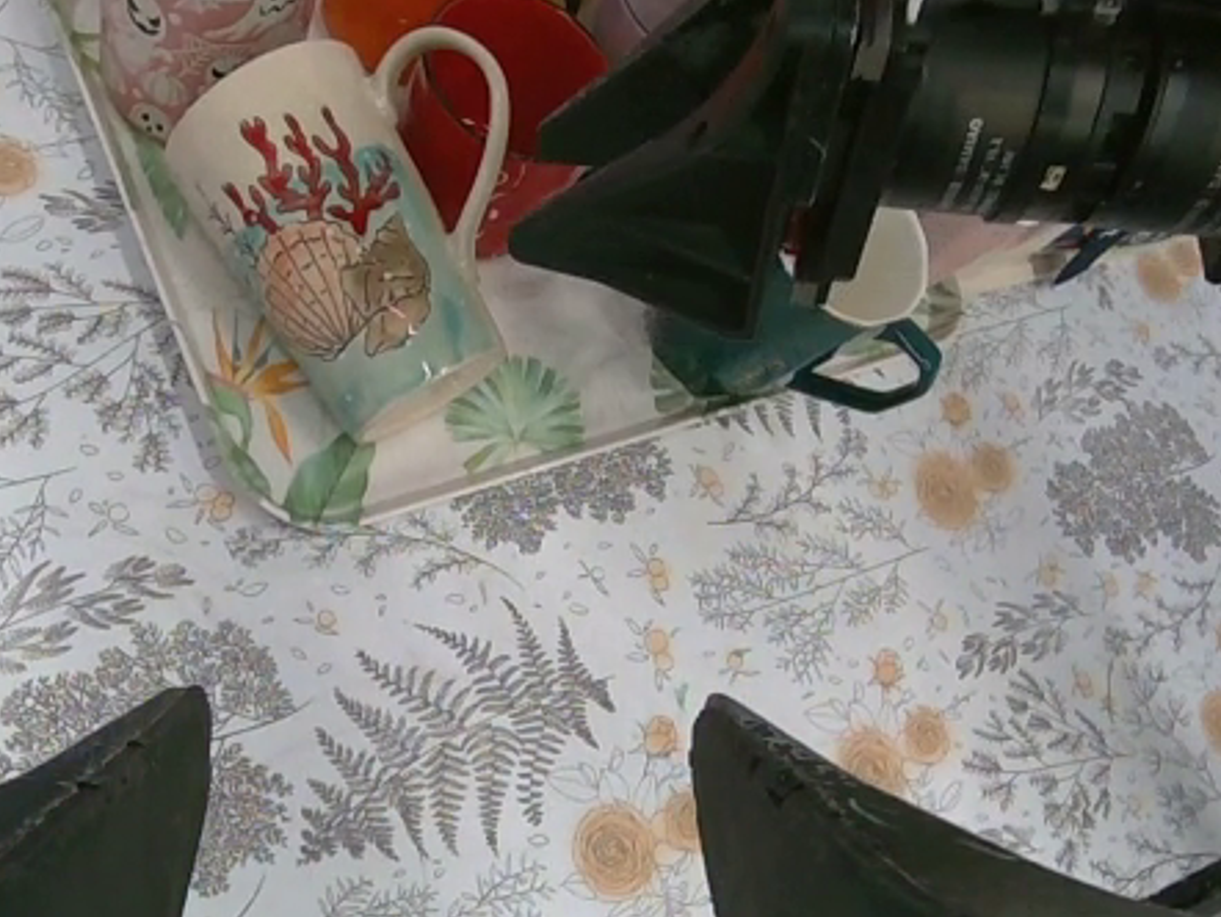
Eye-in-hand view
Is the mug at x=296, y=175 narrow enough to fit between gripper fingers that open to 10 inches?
yep
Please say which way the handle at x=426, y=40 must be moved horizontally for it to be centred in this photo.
right
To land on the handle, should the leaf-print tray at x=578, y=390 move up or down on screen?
up
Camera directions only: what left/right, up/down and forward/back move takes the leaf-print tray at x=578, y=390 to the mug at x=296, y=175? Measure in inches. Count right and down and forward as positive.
-4.7, -2.5, -4.5
